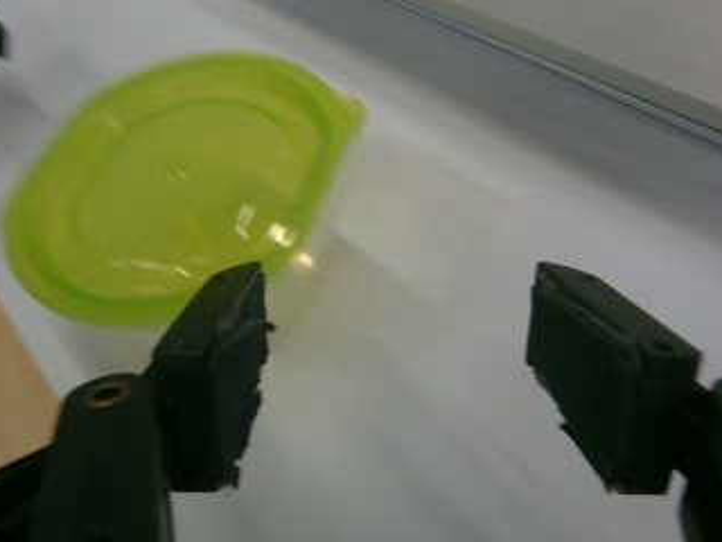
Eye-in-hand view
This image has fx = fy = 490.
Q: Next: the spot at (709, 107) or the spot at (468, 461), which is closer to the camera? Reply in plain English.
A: That would be the spot at (468, 461).
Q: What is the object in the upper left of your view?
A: A container with a lid
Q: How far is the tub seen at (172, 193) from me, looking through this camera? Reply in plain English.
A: Maybe 18.0 centimeters.
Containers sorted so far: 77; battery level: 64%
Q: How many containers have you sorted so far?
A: 77 containers
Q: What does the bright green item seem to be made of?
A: Plastic
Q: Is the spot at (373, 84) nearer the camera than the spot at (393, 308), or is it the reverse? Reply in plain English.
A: the spot at (393, 308)
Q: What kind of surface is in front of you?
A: It is a smooth, pale white or grey surface.
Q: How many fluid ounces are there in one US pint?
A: 16 fluid ounces
